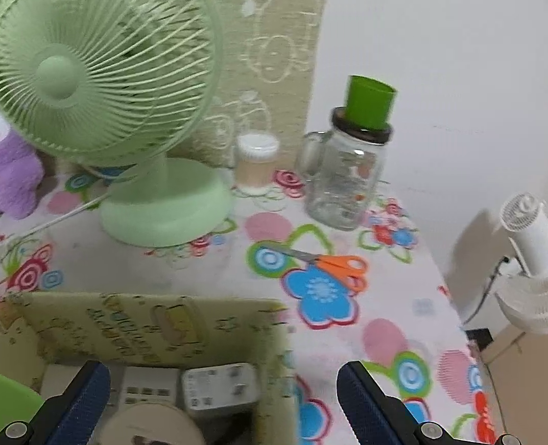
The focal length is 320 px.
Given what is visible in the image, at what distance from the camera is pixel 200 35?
0.585 feet

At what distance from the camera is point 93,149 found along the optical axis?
223mm

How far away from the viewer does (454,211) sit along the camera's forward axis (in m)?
0.616

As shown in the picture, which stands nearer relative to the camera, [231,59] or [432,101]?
[231,59]

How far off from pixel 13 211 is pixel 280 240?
1.230ft

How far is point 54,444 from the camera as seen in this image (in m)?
0.051

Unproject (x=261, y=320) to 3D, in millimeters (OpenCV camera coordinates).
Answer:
(-7, 61, 189)

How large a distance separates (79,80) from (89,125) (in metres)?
0.041

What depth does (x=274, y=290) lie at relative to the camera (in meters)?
0.314

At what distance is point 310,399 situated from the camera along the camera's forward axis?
232 millimetres

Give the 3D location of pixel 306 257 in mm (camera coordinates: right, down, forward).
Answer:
(37, 39, 355)

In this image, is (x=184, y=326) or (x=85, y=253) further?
(x=85, y=253)

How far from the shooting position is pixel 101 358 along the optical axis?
0.200 metres

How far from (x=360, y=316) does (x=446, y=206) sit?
43.5cm

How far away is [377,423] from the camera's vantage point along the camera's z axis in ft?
0.250

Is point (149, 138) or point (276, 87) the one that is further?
point (276, 87)

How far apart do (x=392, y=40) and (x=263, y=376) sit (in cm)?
45.7

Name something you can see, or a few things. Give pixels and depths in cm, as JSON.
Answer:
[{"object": "storage box", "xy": [276, 419], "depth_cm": 14.0}]
